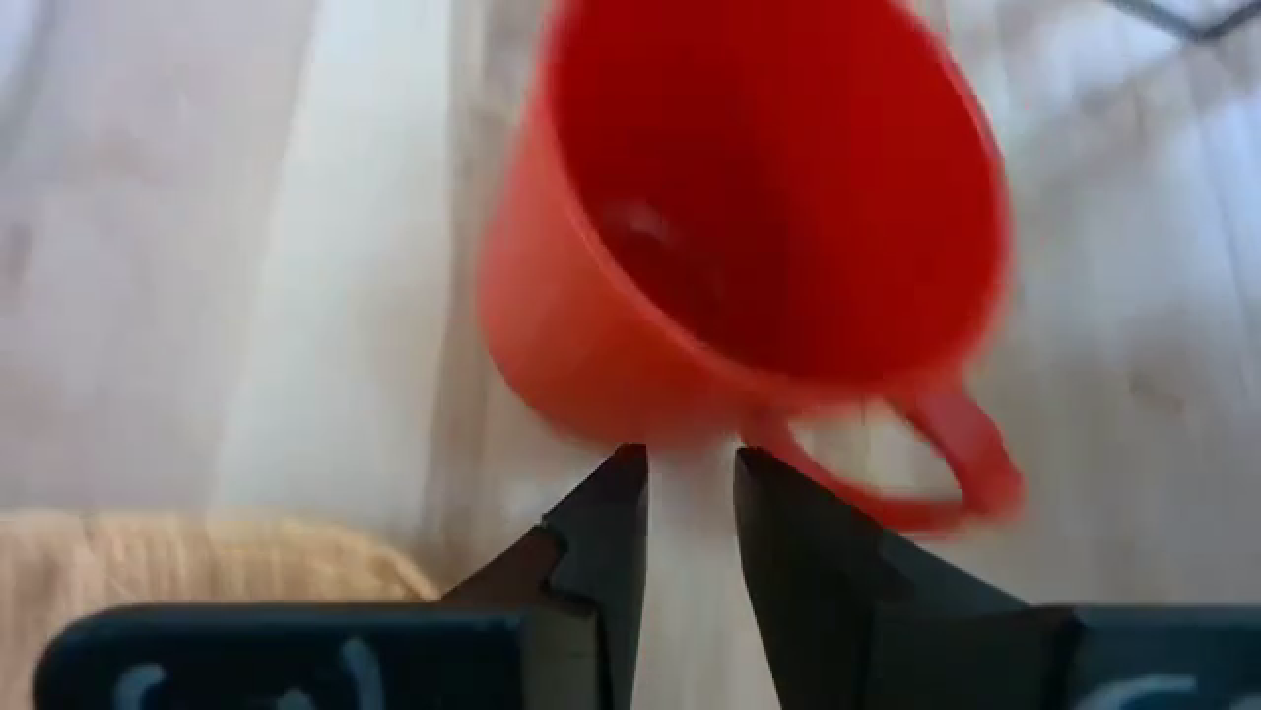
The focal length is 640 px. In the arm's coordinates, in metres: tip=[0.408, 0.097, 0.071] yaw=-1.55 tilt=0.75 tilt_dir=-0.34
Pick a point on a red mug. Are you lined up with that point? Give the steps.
Red mug: pixel (590, 385)
Where the gripper would land if lowered straight down: (601, 512)
Gap right in the image ≈ -0.016 m
Gap up in the image ≈ 0.017 m
Image right, in the arm's axes = (cos(yaw), sin(yaw)) = (cos(-1.55), sin(-1.55)) = (0.021, -1.000)
Image up, in the arm's axes = (-sin(yaw), cos(yaw)) = (1.000, 0.021)
Move = gap right × image right + gap up × image up = -0.016 × (0.021, -1.000) + 0.017 × (1.000, 0.021) = (0.017, 0.016) m
Target = tip + move = (0.408, 0.097) + (0.017, 0.016) = (0.425, 0.113) m
Length of the move = √(0.017² + 0.016²) = 0.023 m
Lined up (within 0.02 m)? 0.023 ≥ 0.02, so no
